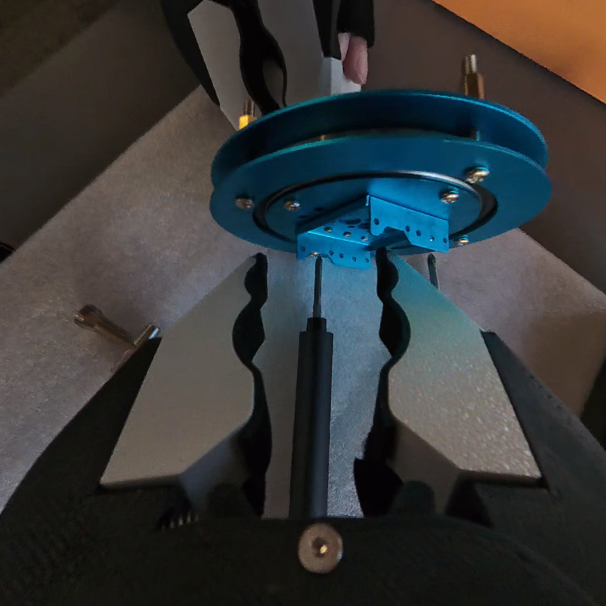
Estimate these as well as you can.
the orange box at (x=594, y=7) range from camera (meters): 0.202
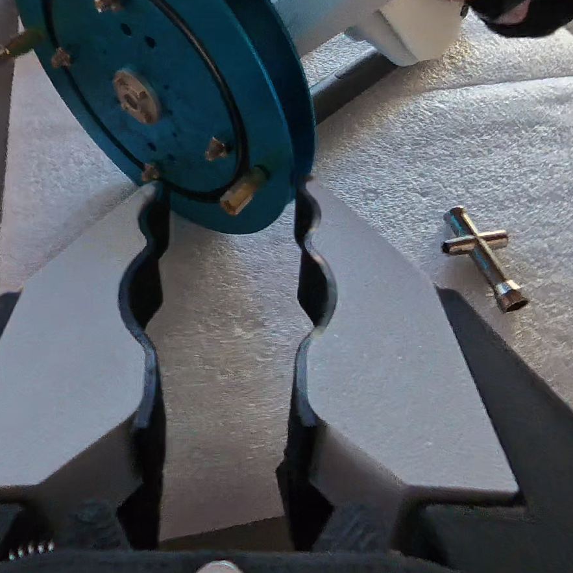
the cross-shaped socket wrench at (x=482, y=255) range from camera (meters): 0.208
